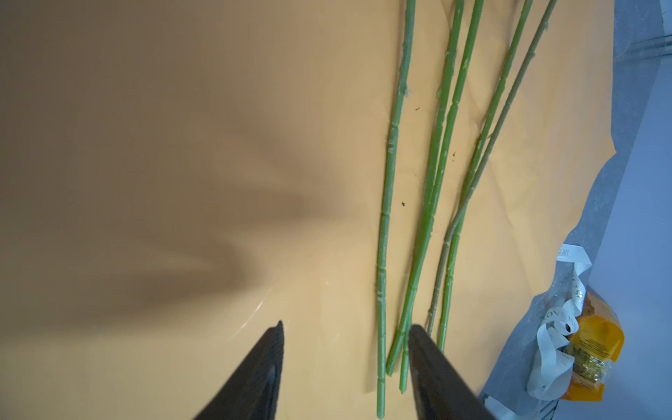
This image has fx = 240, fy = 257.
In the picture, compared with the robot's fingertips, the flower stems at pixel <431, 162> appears higher.
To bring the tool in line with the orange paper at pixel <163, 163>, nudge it left.
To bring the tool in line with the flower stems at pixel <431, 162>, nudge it right.
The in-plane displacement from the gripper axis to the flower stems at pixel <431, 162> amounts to 6.5 cm to the right and 4.0 cm up.
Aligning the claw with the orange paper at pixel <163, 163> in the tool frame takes 6.6 cm to the left and 6.1 cm up.
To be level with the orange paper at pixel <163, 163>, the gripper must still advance 2.6 cm.
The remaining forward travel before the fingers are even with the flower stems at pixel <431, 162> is 9.6 cm.
